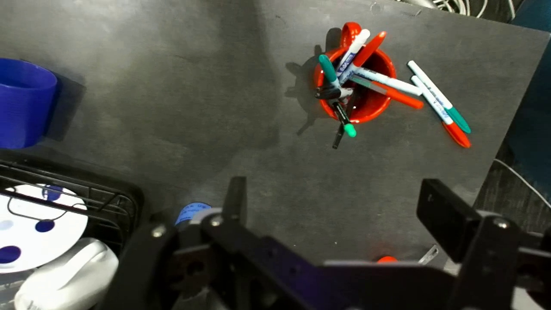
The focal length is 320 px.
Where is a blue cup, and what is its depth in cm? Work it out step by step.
Location: (26, 107)
Edges: (30, 63), (30, 146)
Apparent size = 146 - 63 = 83 px
Real size ~ 10.7 cm
Depth = focal length * real size / apparent size = 320 * 10.7 / 83 = 41.3 cm
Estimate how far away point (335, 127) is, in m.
0.469
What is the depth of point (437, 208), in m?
0.144
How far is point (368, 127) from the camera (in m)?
0.472
